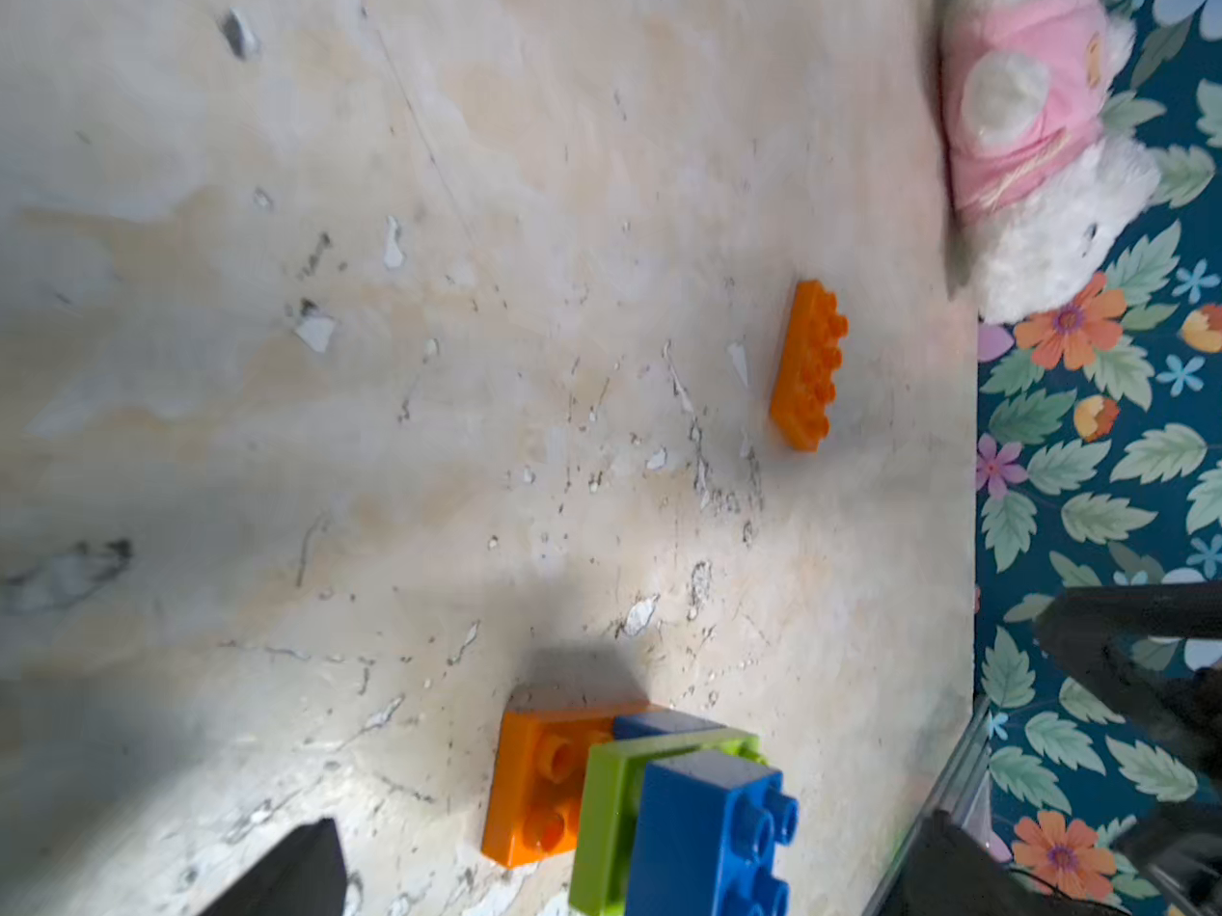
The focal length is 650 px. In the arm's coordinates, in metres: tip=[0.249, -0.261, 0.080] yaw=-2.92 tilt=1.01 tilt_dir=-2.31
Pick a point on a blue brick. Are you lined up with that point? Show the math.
Blue brick: pixel (717, 816)
Spot straight below the gripper: (386, 756)
Offset right in the picture ≈ 0.033 m
Offset up in the picture ≈ -0.007 m
Picture right, in the arm's axes = (cos(yaw), sin(yaw)) = (cos(-2.92), sin(-2.92)) = (-0.976, -0.220)
Picture up, in the arm's axes = (-sin(yaw), cos(yaw)) = (0.220, -0.976)
Move = offset right * picture right + offset up * picture up = 0.033 * (-0.976, -0.220) + (-0.007) * (0.220, -0.976) = (-0.034, 0.000) m
Goal = tip + move = (0.249, -0.261) + (-0.034, 0.000) = (0.215, -0.261) m
Distance to move = sqrt((-0.034)^2 + 0.000^2) = 0.034 m
Lined up (within 0.02 m)? 0.034 >= 0.02, so no
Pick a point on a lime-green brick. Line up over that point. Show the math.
Lime-green brick: pixel (614, 764)
Spot straight below the gripper: (386, 756)
Offset right in the picture ≈ 0.032 m
Offset up in the picture ≈ -0.003 m
Picture right, in the arm's axes = (cos(yaw), sin(yaw)) = (cos(-2.92), sin(-2.92)) = (-0.976, -0.220)
Picture up, in the arm's axes = (-sin(yaw), cos(yaw)) = (0.220, -0.976)
Move = offset right * picture right + offset up * picture up = 0.032 * (-0.976, -0.220) + (-0.003) * (0.220, -0.976) = (-0.032, -0.004) m
Goal = tip + move = (0.249, -0.261) + (-0.032, -0.004) = (0.217, -0.265) m
Distance to move = sqrt((-0.032)^2 + (-0.004)^2) = 0.032 m
Lined up before the move (within 0.02 m)? 0.032 >= 0.02, so no
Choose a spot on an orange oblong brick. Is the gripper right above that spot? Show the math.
Orange oblong brick: pixel (814, 334)
Spot straight below the gripper: (386, 756)
Offset right in the picture ≈ 0.186 m
Offset up in the picture ≈ 0.119 m
Picture right, in the arm's axes = (cos(yaw), sin(yaw)) = (cos(-2.92), sin(-2.92)) = (-0.976, -0.220)
Picture up, in the arm's axes = (-sin(yaw), cos(yaw)) = (0.220, -0.976)
Move = offset right * picture right + offset up * picture up = 0.186 * (-0.976, -0.220) + 0.119 * (0.220, -0.976) = (-0.155, -0.157) m
Goal = tip + move = (0.249, -0.261) + (-0.155, -0.157) = (0.094, -0.418) m
Distance to move = sqrt((-0.155)^2 + (-0.157)^2) = 0.221 m
Lined up (within 0.02 m)? 0.221 >= 0.02, so no
